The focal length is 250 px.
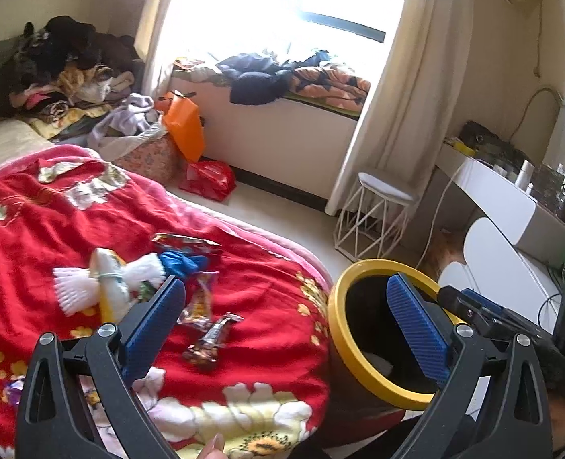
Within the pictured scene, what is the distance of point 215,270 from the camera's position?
0.333 meters

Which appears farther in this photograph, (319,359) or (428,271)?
(428,271)

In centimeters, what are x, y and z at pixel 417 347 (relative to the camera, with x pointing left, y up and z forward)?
(-5.4, -4.8, 8.1)

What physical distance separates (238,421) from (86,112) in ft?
5.776

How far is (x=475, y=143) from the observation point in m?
0.977

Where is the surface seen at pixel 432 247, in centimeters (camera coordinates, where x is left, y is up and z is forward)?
(-82.3, -11.0, 117.7)

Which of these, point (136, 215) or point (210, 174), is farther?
point (210, 174)

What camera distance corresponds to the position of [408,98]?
1068 millimetres

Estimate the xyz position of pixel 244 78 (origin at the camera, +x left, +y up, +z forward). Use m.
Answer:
(0.235, 0.933, 1.313)

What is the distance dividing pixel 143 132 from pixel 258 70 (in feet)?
2.616

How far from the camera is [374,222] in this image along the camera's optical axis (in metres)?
1.501

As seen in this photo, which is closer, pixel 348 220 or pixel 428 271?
pixel 428 271

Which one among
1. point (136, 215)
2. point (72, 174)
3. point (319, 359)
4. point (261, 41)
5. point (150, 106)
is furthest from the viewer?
point (261, 41)

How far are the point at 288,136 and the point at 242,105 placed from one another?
36.9cm

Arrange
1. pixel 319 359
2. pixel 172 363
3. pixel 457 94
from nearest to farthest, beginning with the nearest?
1. pixel 172 363
2. pixel 319 359
3. pixel 457 94

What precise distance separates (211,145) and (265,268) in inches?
59.43

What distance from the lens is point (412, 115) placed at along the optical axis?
3.642ft

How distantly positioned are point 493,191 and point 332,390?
0.803m

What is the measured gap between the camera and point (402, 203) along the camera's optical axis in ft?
3.428

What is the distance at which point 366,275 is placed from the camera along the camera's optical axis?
1.281ft

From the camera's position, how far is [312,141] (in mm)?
1441

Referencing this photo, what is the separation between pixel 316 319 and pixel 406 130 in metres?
1.249

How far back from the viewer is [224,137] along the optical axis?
62.09 inches
